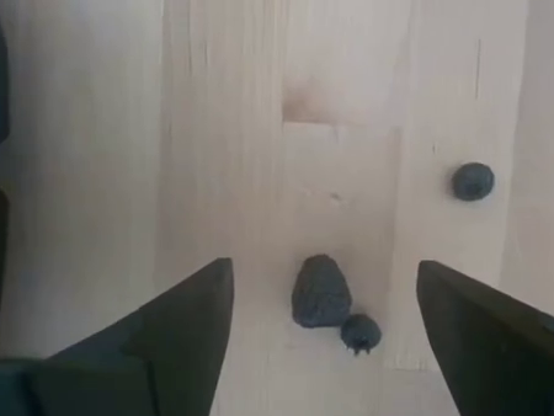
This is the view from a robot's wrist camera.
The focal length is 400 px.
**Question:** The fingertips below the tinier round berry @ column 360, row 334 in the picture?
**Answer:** No.

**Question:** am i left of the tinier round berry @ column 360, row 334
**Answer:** Yes.

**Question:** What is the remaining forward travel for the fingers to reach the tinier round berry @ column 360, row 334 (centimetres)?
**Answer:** 3.4 cm.

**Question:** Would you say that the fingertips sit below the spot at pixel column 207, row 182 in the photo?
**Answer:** Yes.

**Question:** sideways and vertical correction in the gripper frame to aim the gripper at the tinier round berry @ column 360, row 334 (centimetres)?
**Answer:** Right: 1.5 cm and down: 4.1 cm.

